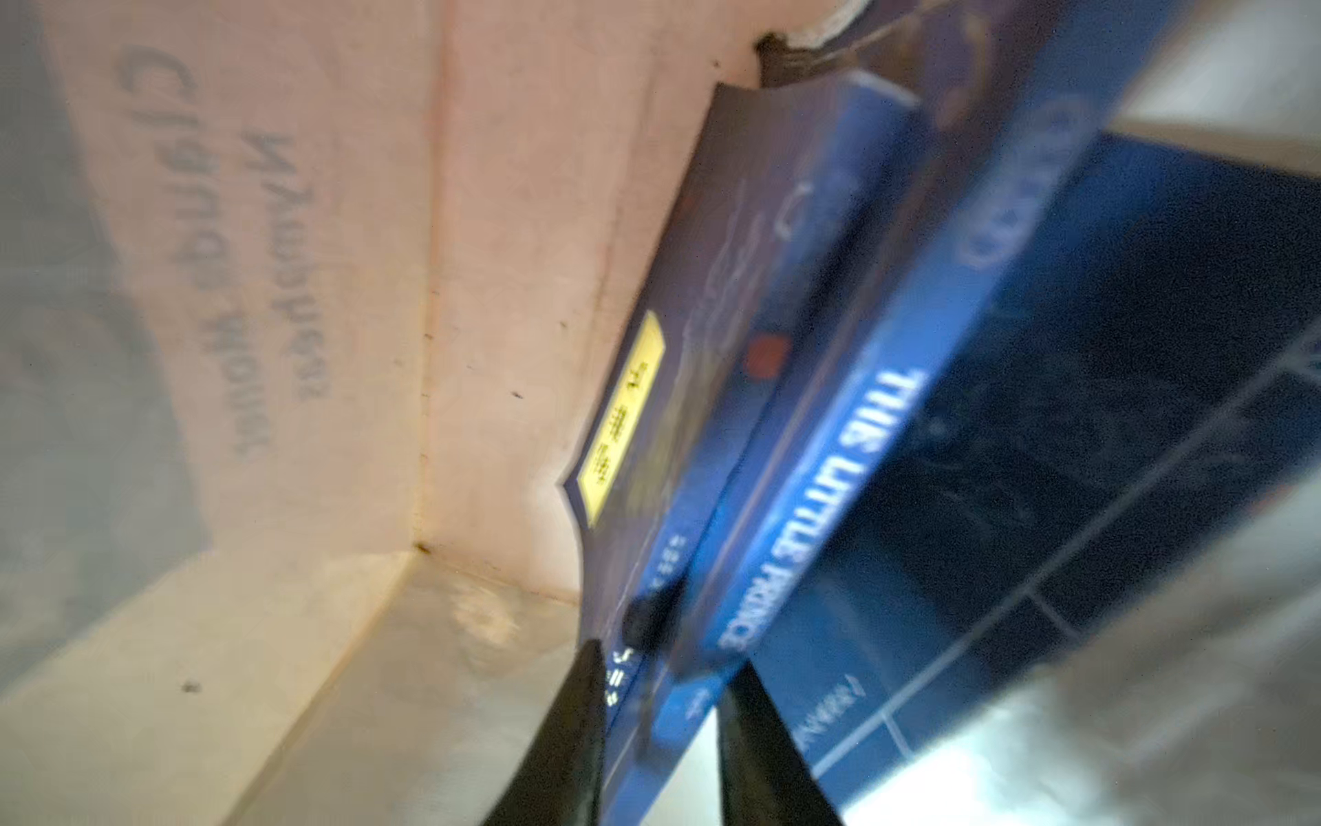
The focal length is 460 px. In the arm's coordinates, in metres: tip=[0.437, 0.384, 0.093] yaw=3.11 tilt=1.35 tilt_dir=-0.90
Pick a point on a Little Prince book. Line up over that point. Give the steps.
Little Prince book: at (808, 514)
Where the gripper would land: (656, 671)
Offset right in the picture ≈ 0.047 m
Offset up in the picture ≈ 0.023 m
Picture right, in the arm's axes = (cos(yaw), sin(yaw)) = (cos(3.11), sin(3.11)) = (-1.000, 0.032)
Picture up, in the arm's axes = (-sin(yaw), cos(yaw)) = (-0.032, -1.000)
Move = offset right · picture right + offset up · picture up = 0.047 · (-1.000, 0.032) + 0.023 · (-0.032, -1.000) = (-0.048, -0.021) m
New position = tip + move = (0.437, 0.384) + (-0.048, -0.021) = (0.389, 0.363) m
Length of the move = √((-0.048)² + (-0.021)²) = 0.052 m
Already lined up (within 0.02 m)? 0.052 ≥ 0.02, so no
